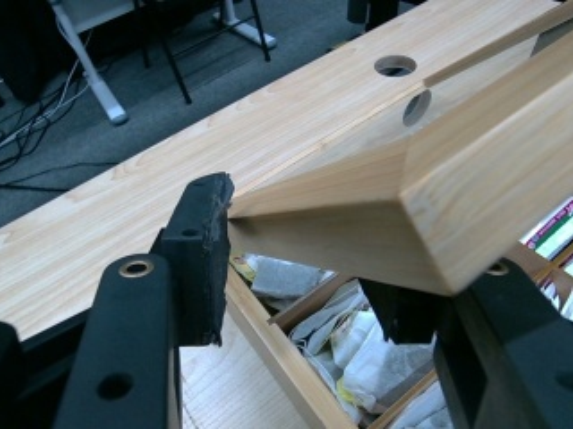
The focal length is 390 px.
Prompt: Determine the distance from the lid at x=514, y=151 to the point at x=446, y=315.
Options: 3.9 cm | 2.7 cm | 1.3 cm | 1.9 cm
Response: 3.9 cm

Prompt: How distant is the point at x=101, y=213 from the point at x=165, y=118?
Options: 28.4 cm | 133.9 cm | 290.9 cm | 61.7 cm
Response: 133.9 cm

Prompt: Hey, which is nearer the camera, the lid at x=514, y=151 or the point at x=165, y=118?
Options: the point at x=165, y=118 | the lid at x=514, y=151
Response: the lid at x=514, y=151

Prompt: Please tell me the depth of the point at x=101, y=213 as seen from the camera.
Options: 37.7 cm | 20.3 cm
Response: 37.7 cm

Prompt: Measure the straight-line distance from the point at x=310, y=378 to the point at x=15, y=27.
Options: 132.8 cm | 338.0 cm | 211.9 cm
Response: 211.9 cm

